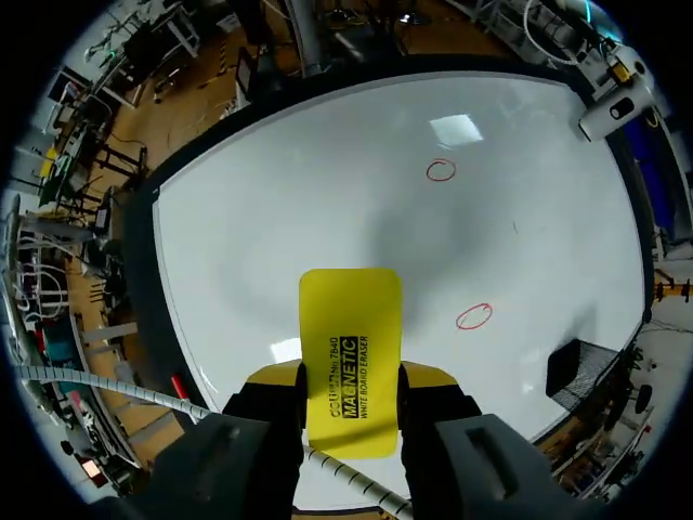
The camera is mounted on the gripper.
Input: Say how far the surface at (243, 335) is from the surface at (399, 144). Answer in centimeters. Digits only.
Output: 27.6
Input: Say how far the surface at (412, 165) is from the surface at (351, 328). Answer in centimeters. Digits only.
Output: 19.6
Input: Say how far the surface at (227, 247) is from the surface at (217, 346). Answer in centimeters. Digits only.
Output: 12.2
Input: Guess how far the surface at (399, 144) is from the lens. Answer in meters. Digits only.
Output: 0.224
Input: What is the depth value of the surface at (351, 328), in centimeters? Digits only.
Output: 9.5
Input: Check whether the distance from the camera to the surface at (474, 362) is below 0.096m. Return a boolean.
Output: False
